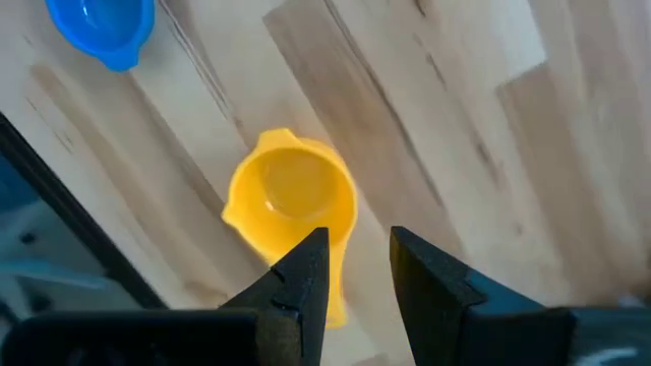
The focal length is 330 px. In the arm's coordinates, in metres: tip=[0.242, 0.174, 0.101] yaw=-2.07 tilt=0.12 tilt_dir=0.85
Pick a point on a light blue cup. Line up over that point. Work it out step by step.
Light blue cup: at (105, 25)
Where the gripper would land: (369, 157)
Error right in the picture ~ -0.145 m
Error up in the picture ~ 0.077 m
Picture right, in the arm's axes = (cos(yaw), sin(yaw)) = (cos(-2.07), sin(-2.07)) = (-0.479, -0.878)
Picture up, in the arm's axes = (-sin(yaw), cos(yaw)) = (0.878, -0.479)
Move = error right * picture right + error up * picture up = -0.145 * (-0.479, -0.878) + 0.077 * (0.878, -0.479) = (0.137, 0.090) m
New position = tip + move = (0.242, 0.174) + (0.137, 0.090) = (0.379, 0.264) m
Length of the move = sqrt(0.137**2 + 0.090**2) = 0.164 m
Lined up before moving (within 0.02 m)? 0.164 >= 0.02, so no
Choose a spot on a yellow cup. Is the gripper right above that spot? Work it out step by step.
Yellow cup: at (292, 194)
Where the gripper would land: (369, 157)
Error right in the picture ~ -0.051 m
Error up in the picture ~ -0.026 m
Picture right, in the arm's axes = (cos(yaw), sin(yaw)) = (cos(-2.07), sin(-2.07)) = (-0.479, -0.878)
Picture up, in the arm's axes = (-sin(yaw), cos(yaw)) = (0.878, -0.479)
Move = error right * picture right + error up * picture up = -0.051 * (-0.479, -0.878) + (-0.026) * (0.878, -0.479) = (0.002, 0.057) m
New position = tip + move = (0.242, 0.174) + (0.002, 0.057) = (0.244, 0.231) m
Length of the move = sqrt(0.002**2 + 0.057**2) = 0.057 m
Lined up (within 0.02 m)? 0.057 >= 0.02, so no
